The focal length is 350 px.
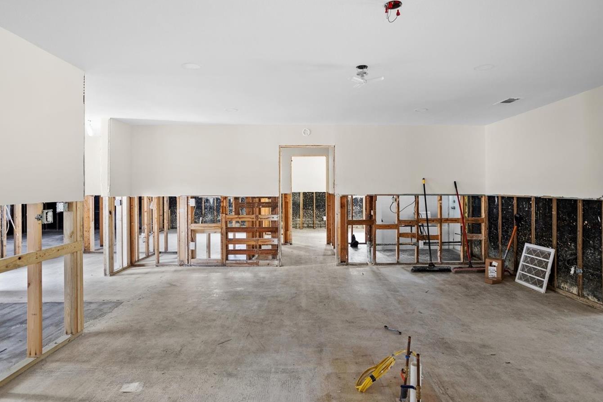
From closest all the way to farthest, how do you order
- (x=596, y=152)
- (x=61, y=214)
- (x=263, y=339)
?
(x=263, y=339), (x=596, y=152), (x=61, y=214)

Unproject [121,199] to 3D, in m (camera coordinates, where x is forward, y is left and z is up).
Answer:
(6.65, 3.35, 0.03)

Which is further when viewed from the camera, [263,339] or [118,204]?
[118,204]

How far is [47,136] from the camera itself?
320 cm

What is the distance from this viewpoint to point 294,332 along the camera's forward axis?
374 cm

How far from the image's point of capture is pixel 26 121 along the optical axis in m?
2.96

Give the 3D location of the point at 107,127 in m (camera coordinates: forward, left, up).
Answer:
(6.14, 3.35, 1.28)

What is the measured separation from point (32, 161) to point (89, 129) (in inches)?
153

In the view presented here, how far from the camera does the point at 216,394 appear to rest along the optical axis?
2664 mm

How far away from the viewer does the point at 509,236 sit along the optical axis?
6.22 m

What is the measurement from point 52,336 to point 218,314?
1.66 metres

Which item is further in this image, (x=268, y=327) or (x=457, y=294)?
(x=457, y=294)

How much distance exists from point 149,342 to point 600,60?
5.24 m

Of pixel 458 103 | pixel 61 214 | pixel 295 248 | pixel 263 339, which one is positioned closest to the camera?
pixel 263 339

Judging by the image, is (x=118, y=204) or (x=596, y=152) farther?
(x=118, y=204)

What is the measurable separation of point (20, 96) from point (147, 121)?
372cm

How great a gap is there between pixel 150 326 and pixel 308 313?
1.79 metres

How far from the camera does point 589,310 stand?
4286 mm

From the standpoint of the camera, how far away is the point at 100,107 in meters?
5.45

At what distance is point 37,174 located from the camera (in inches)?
122

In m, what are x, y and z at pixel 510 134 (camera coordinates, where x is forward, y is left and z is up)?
(6.14, -3.71, 1.17)

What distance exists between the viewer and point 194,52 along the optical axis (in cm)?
328

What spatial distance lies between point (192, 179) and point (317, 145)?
255 cm
